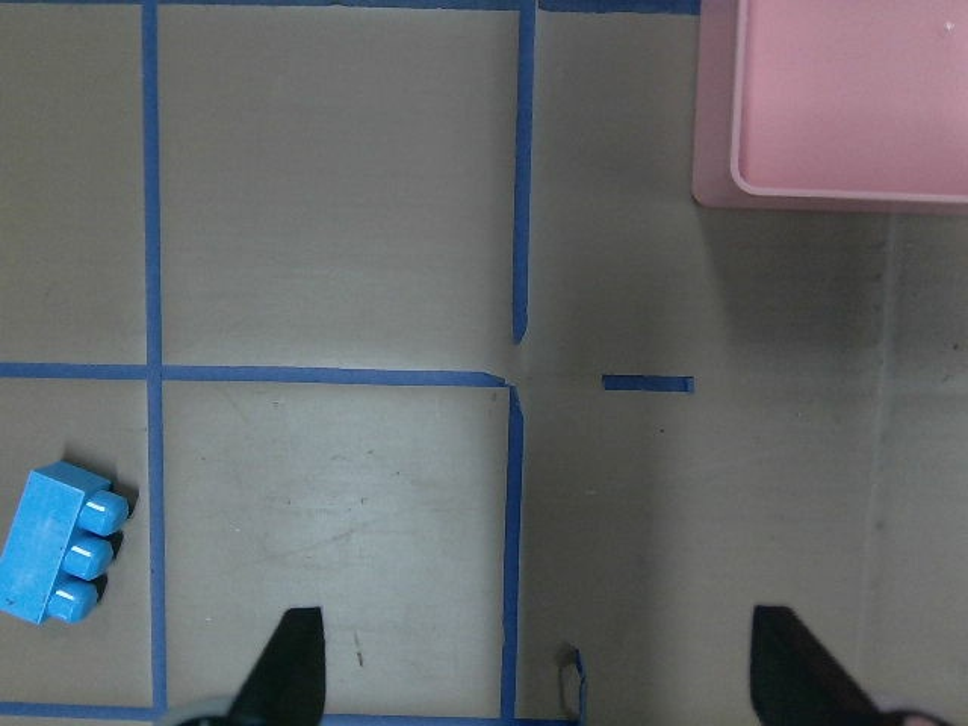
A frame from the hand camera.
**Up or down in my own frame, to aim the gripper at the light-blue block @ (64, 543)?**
down

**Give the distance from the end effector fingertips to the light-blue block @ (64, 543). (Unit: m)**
0.404

